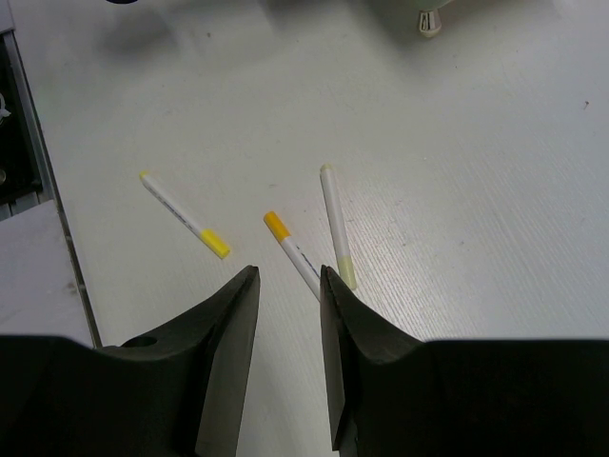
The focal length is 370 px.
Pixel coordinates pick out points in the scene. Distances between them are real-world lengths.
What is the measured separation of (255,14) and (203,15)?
0.061 m

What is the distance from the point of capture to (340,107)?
387 millimetres

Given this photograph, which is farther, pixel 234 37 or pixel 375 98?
pixel 234 37

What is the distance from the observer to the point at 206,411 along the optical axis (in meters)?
0.074

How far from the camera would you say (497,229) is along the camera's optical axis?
34.7 cm

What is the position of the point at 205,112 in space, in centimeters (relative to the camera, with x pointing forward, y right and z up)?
(39.2, -10.5, 12.8)

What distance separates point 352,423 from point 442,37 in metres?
0.445

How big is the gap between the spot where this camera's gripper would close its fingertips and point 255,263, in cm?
20.3

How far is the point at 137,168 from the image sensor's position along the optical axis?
37.9 centimetres

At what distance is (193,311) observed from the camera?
0.098 metres

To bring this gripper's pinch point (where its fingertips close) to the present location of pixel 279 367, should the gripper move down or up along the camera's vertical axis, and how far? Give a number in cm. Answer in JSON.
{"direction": "down", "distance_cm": 10.0}

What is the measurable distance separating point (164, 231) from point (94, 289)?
8.3cm

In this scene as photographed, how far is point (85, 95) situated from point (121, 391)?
1.489ft

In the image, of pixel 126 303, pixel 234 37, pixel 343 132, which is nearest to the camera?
pixel 126 303

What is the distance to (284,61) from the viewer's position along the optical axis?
40.5cm

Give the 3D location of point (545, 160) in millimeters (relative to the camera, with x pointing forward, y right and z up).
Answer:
(363, 237, 72)

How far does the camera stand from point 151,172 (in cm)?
37.7

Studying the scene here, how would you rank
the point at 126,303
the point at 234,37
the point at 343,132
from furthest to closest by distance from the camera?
the point at 234,37
the point at 343,132
the point at 126,303

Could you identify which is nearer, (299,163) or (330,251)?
(330,251)

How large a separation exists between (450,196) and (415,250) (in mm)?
65

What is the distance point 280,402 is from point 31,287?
25.8 centimetres

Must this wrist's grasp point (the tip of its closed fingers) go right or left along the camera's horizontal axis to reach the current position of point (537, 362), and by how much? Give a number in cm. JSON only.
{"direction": "right", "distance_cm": 2.7}

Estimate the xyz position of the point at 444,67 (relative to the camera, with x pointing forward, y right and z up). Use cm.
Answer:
(39.4, 14.9, 17.8)

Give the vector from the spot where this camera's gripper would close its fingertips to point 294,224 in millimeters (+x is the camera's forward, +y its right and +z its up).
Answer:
(207, -4, 26)

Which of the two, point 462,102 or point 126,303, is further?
point 462,102

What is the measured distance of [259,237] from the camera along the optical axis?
1.163 ft

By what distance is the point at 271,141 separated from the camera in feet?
1.248
